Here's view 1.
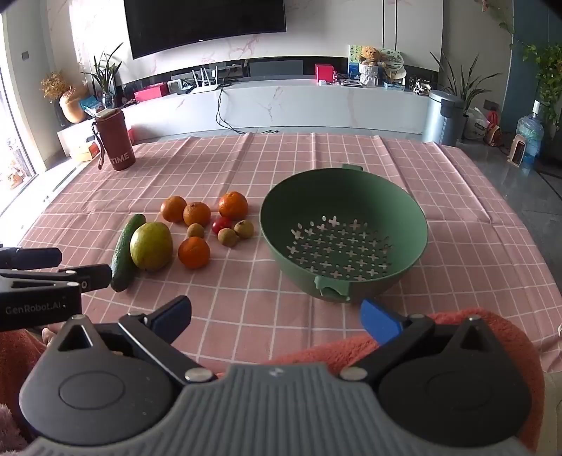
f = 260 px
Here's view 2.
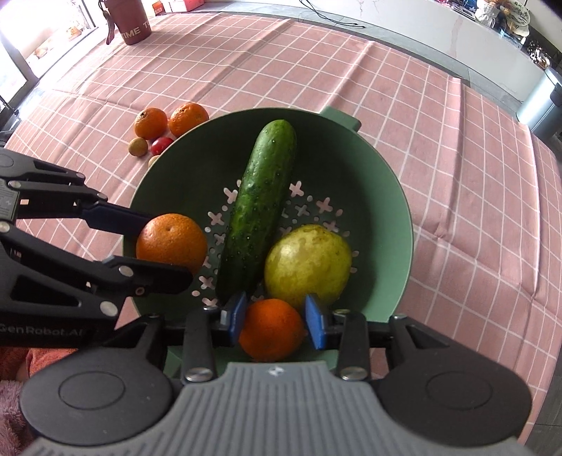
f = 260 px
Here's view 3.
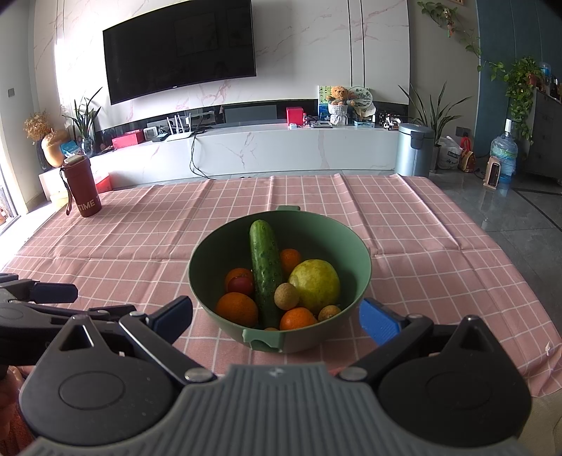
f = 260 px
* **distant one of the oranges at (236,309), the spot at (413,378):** oranges at (236,309)
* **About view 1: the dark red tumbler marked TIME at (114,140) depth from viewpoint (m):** 0.535
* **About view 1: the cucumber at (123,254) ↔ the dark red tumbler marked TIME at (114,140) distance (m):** 0.388
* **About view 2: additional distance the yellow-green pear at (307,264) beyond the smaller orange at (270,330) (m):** 0.035
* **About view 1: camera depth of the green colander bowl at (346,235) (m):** 0.369
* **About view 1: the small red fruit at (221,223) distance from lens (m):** 0.374
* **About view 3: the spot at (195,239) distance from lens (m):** 0.452
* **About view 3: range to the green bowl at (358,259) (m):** 0.289
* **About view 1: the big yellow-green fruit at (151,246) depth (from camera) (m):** 0.311
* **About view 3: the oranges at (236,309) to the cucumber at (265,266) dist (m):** 0.062
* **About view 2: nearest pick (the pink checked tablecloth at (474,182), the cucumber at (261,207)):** cucumber
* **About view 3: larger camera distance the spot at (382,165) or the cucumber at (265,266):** spot at (382,165)
